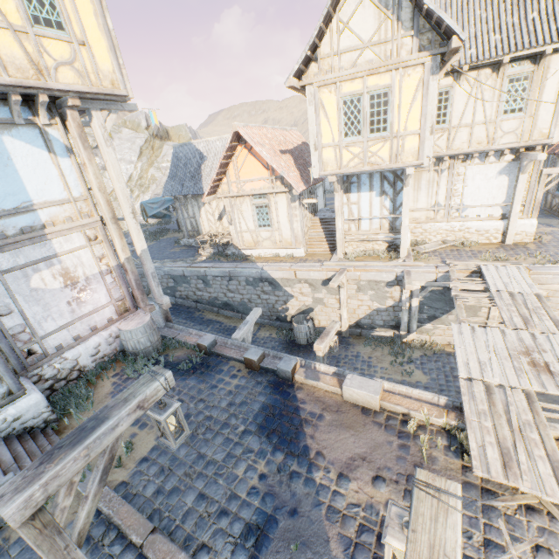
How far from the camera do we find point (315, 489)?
4539 millimetres

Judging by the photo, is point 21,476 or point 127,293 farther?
point 127,293

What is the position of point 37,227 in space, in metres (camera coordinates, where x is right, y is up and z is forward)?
(-5.83, 1.25, 6.72)

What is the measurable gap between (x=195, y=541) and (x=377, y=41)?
12.7 m

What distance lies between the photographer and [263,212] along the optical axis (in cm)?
1435

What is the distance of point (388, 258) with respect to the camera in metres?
12.7

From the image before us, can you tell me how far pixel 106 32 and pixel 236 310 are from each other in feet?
38.0

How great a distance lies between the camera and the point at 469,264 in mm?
10680

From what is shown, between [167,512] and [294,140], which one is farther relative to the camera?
[294,140]

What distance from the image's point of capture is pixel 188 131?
42281 millimetres

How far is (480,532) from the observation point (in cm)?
380

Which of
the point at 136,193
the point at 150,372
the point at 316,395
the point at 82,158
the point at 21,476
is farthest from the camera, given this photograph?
the point at 136,193

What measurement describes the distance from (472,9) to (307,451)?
1588 cm

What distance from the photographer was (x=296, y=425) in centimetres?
564

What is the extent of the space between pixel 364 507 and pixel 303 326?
8.53 m

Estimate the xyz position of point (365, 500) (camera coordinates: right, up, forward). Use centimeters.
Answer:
(133, -341, 432)

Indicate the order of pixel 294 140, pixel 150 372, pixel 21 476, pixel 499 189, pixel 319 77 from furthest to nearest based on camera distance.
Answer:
pixel 294 140
pixel 499 189
pixel 319 77
pixel 150 372
pixel 21 476

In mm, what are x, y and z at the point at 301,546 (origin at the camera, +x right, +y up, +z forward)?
(312, -3739, 3916)

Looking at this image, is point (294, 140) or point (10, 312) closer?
point (10, 312)

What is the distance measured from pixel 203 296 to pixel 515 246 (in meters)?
15.1

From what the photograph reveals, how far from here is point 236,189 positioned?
14.1 m

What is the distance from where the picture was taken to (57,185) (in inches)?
275

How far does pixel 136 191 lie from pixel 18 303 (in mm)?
33949
